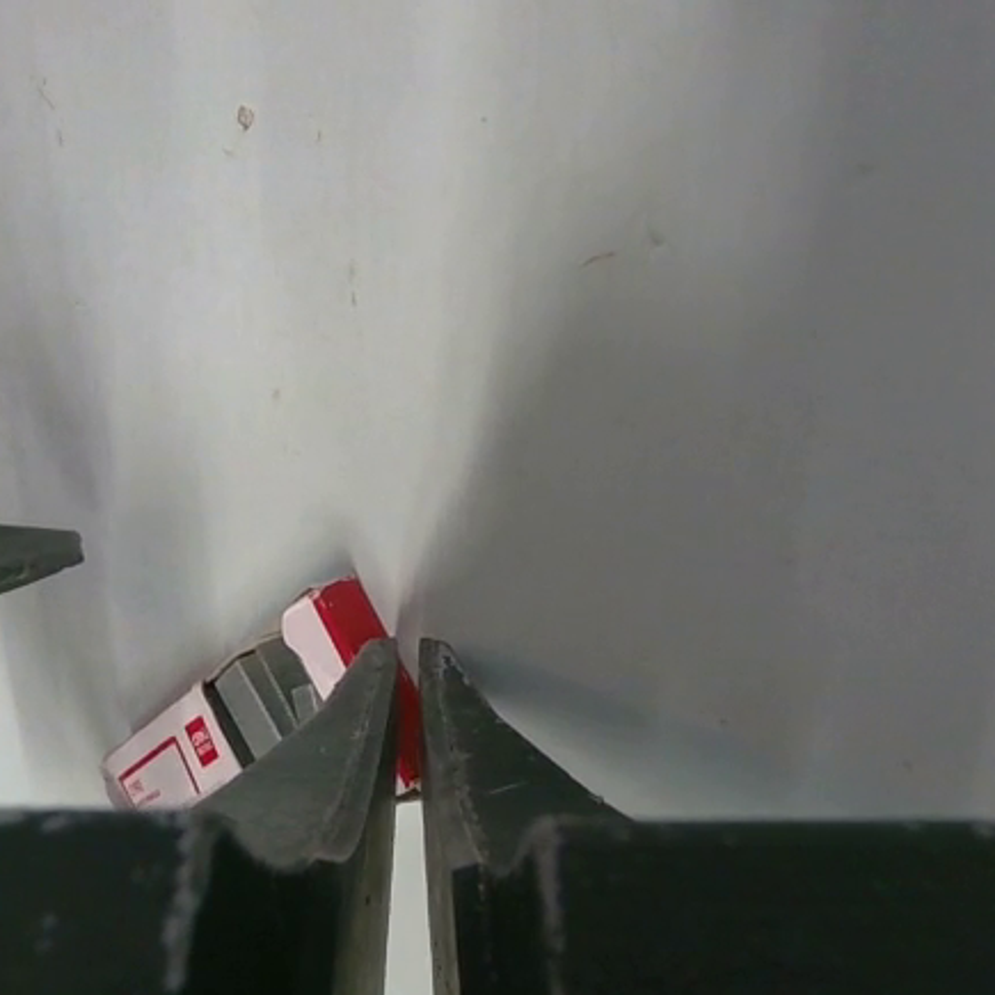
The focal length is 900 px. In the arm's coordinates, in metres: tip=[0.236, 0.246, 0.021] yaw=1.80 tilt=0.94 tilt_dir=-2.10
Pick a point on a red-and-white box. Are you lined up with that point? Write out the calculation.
Red-and-white box: pixel (179, 755)
Going straight down, the gripper lands at: (416, 653)
Offset right in the picture ≈ -0.061 m
Offset up in the picture ≈ -0.039 m
Picture right, in the arm's axes = (cos(yaw), sin(yaw)) = (cos(1.80), sin(1.80)) = (-0.227, 0.974)
Picture up, in the arm's axes = (-sin(yaw), cos(yaw)) = (-0.974, -0.227)
Move = offset right * picture right + offset up * picture up = -0.061 * (-0.227, 0.974) + (-0.039) * (-0.974, -0.227) = (0.052, -0.051) m
Target = tip + move = (0.236, 0.246) + (0.052, -0.051) = (0.288, 0.195) m
Length of the move = sqrt(0.052^2 + (-0.051)^2) = 0.073 m
Lined up (within 0.02 m)? 0.073 >= 0.02, so no
